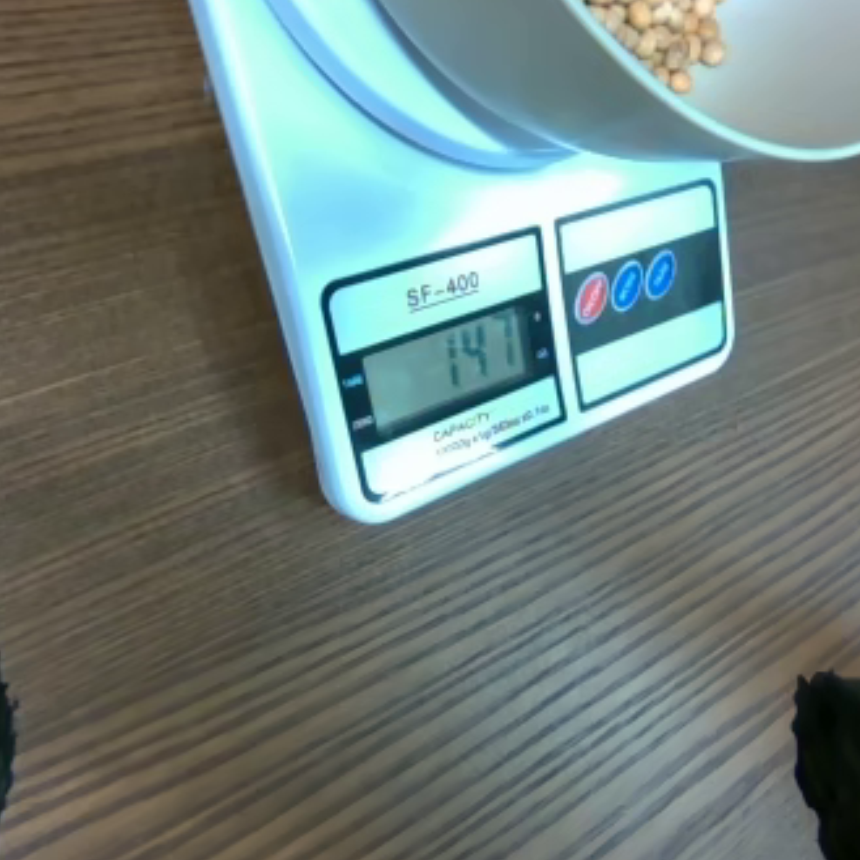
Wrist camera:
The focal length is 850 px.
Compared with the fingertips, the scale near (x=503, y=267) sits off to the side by 2.0cm right.
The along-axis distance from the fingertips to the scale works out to 14.2cm.
